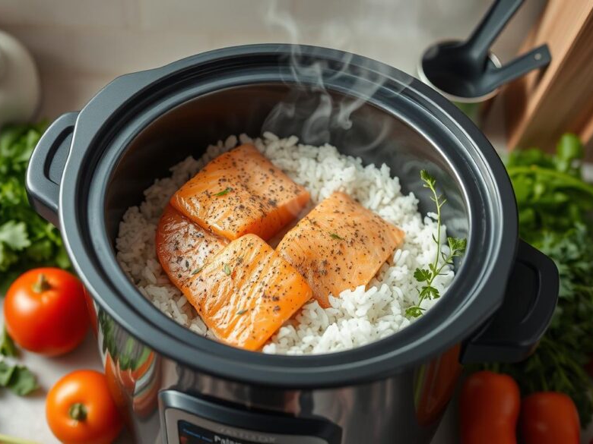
[INFO] 3D dist the seasoned salmon piece at x=241, y=196 to the black cooker handle grip at x=517, y=312: 22.0 centimeters
[INFO] the fresh parsley bunch at x=575, y=264/the black cooker handle grip at x=517, y=312 farther from lens: the fresh parsley bunch
[INFO] depth of the seasoned salmon piece at x=241, y=196: 86.1 centimeters
[INFO] point x=261, y=172 distance from lens: 88.8 centimeters
[INFO] point x=581, y=373 depth from viewpoint: 92.7 centimeters
